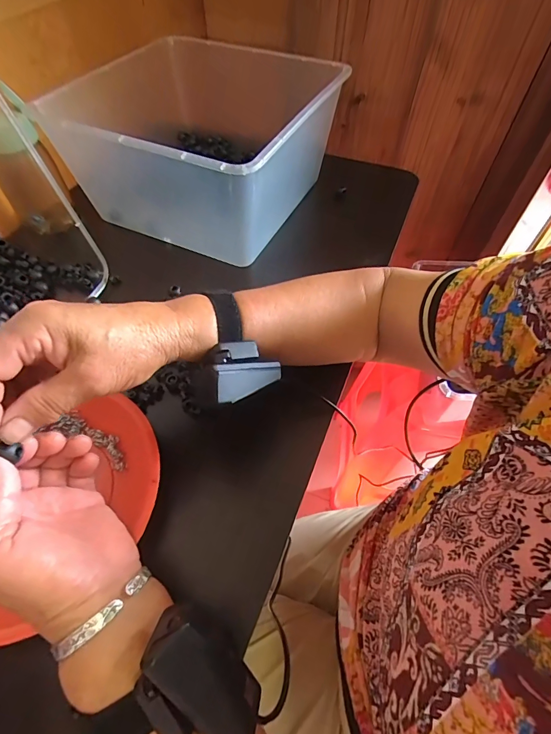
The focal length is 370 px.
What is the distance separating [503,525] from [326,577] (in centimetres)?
30.1

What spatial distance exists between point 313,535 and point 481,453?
305 mm

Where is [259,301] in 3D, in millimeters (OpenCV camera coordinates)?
(-13, -52, 293)

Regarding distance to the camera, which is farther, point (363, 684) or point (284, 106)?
point (284, 106)

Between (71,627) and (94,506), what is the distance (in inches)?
3.32

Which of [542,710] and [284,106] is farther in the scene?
[284,106]

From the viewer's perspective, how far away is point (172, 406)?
378 mm

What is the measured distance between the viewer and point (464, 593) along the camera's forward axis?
0.657ft

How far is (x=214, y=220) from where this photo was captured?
425 mm

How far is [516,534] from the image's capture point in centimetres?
19.3

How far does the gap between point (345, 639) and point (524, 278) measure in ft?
1.061

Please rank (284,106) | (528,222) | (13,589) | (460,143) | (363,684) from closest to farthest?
(13,589) → (363,684) → (284,106) → (460,143) → (528,222)

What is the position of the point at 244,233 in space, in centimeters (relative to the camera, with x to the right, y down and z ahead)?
(-3.6, -15.5, 42.8)

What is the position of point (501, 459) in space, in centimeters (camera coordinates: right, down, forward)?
(13.6, 5.5, 22.1)

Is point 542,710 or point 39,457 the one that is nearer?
point 542,710

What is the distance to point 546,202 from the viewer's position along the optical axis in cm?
70.1

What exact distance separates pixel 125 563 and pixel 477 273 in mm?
300

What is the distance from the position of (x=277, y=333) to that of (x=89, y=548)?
0.191 m

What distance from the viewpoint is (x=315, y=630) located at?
1.289 ft

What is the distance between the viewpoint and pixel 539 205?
0.709 metres

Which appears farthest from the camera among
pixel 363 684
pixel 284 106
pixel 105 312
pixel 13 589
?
pixel 284 106

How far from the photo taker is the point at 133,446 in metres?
0.326

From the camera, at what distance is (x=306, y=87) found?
0.531 m
